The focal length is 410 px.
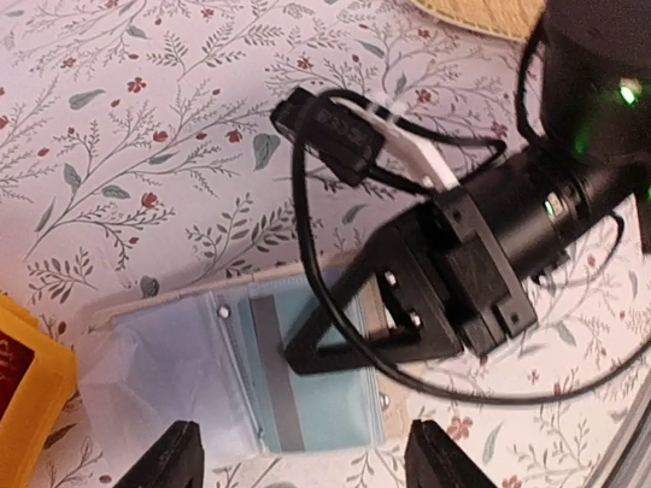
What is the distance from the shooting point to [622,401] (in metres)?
0.264

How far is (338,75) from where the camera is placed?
1.072 feet

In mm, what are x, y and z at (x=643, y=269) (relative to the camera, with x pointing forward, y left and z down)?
(315, -306, 26)

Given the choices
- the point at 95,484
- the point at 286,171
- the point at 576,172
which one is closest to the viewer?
the point at 576,172

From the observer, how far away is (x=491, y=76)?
36.4cm

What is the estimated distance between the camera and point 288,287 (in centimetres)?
19.4

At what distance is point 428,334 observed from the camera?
0.170m

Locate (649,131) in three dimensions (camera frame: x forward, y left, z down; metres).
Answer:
(0.120, -0.124, -0.041)

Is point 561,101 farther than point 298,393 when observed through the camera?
No

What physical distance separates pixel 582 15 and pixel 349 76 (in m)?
0.236

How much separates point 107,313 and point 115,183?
0.304 feet

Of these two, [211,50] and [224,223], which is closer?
[224,223]

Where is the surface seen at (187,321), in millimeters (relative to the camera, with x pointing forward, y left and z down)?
(195, 69, 39)

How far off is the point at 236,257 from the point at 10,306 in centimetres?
14.5

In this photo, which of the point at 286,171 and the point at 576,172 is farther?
the point at 286,171

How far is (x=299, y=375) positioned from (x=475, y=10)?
42.8 centimetres

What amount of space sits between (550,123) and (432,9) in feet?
0.832

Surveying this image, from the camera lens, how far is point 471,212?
0.143 m

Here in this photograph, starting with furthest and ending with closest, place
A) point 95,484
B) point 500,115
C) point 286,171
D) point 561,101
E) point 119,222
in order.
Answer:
point 500,115 > point 286,171 > point 119,222 > point 95,484 > point 561,101

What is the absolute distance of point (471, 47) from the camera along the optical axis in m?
0.376

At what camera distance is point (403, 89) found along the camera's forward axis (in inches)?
13.11

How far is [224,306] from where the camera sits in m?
0.196

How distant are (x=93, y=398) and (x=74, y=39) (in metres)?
0.318
